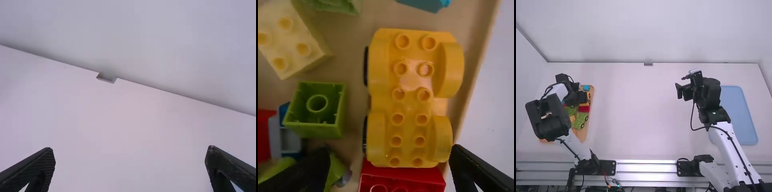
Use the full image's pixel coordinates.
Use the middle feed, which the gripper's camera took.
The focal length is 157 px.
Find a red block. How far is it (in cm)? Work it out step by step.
Pixel: (402, 180)
Edges: (361, 175), (442, 175)
Span in pixels = 442 − 361 = 81 px
Actual span ≈ 6.2 cm
Depth = focal length × actual span ÷ span in pixels = 157 × 6.2 ÷ 81 = 12.0 cm
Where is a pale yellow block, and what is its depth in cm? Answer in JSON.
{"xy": [292, 39], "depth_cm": 9.2}
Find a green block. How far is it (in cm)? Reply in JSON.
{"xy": [316, 110], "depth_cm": 10.6}
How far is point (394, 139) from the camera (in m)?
0.10
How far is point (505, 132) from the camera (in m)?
0.14
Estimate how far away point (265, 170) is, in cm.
10.3
